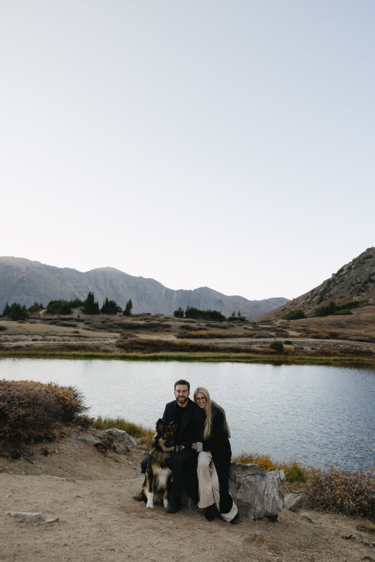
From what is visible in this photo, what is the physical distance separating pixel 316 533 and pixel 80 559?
5.48 meters

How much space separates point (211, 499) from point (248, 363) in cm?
4541

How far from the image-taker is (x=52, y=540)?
540cm

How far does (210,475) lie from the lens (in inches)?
292

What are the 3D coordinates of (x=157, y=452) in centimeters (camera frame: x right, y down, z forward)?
(-62, 354, 726)

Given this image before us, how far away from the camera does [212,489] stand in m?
7.48

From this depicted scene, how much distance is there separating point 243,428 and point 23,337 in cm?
5203

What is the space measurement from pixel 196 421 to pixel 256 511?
2.56m

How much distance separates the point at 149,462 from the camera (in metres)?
7.38

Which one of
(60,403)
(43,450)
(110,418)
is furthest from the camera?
(110,418)

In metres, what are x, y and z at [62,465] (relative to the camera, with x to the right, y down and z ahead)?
(-3.84, 5.69, 10.84)

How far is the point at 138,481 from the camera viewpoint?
10617 millimetres

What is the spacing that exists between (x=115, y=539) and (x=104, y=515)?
47.5 inches

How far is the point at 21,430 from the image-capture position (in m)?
10.9

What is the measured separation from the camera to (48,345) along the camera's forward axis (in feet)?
178

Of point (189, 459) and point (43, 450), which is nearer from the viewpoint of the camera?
point (189, 459)

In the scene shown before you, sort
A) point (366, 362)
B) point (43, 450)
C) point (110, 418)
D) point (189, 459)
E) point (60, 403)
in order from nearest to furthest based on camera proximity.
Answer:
1. point (189, 459)
2. point (43, 450)
3. point (60, 403)
4. point (110, 418)
5. point (366, 362)

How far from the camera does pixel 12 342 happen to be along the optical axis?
56.2 meters

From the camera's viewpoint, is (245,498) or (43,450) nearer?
(245,498)

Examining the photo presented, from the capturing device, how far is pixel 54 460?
10.9 meters

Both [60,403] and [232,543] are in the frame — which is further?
[60,403]

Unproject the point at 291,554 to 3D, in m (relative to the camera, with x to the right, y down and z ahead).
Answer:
(1.91, 5.05, 6.49)

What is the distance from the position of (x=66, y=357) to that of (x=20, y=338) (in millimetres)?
14697
